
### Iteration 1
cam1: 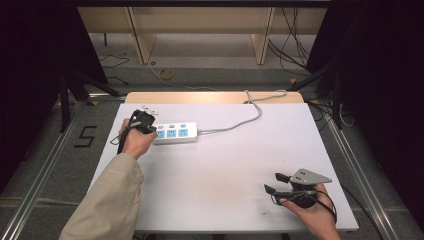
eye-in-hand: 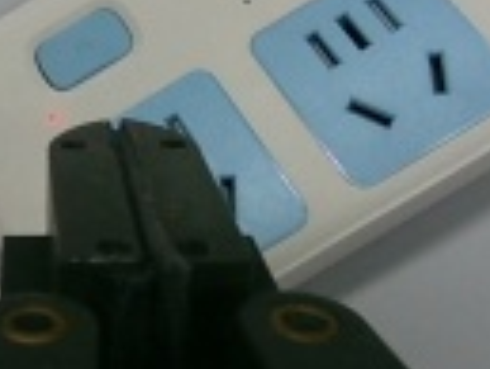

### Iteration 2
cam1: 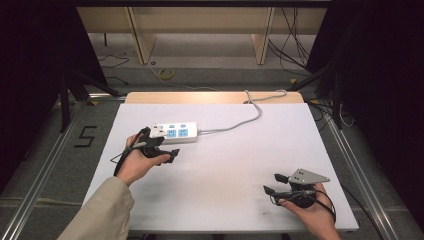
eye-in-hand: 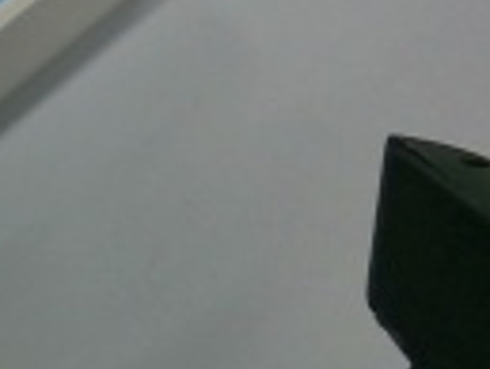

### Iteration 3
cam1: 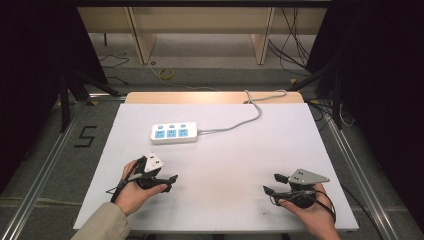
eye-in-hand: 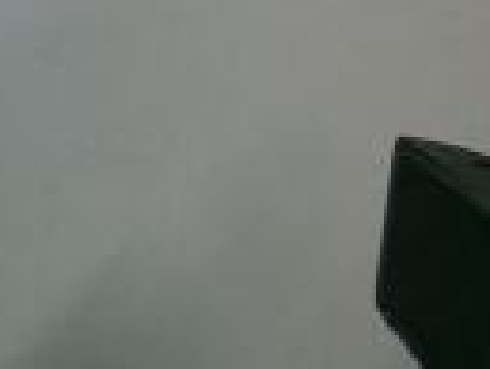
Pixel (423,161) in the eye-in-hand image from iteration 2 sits 9.8 centimeters from the camera.
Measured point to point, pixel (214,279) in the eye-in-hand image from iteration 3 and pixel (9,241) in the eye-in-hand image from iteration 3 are 3.7 centimeters apart.
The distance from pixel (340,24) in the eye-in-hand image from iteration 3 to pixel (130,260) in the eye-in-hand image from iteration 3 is 6.6 centimeters.
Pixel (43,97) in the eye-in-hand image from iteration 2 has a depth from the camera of 20.2 centimeters.
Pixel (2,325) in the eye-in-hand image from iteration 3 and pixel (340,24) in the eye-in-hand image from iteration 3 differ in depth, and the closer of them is pixel (2,325) in the eye-in-hand image from iteration 3.
